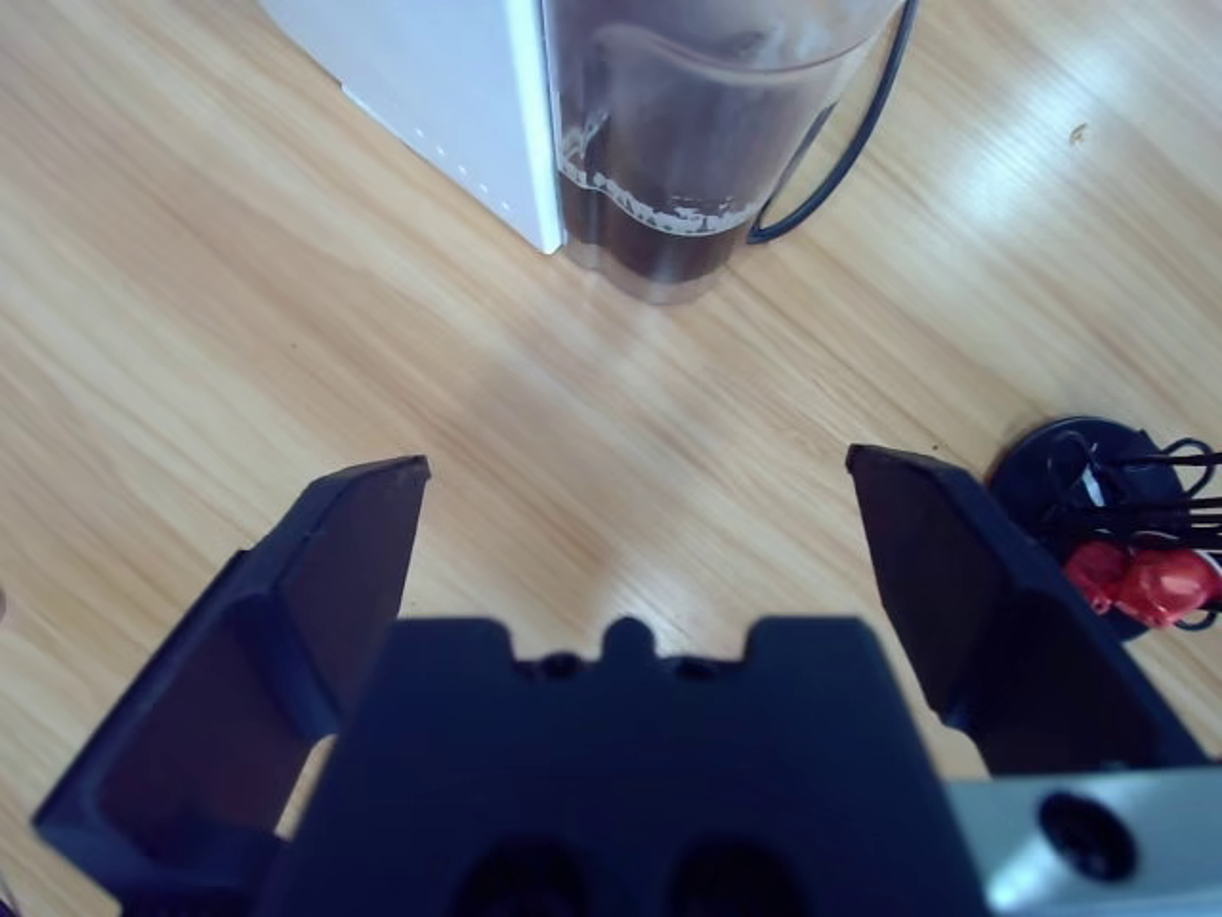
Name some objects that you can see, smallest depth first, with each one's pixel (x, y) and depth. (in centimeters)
- clear plastic cup: [676, 123], 14.4 cm
- red object: [1158, 589], 20.4 cm
- red object: [1096, 568], 23.3 cm
- black wire stand: [1072, 482], 26.6 cm
- black cable: [758, 232], 26.8 cm

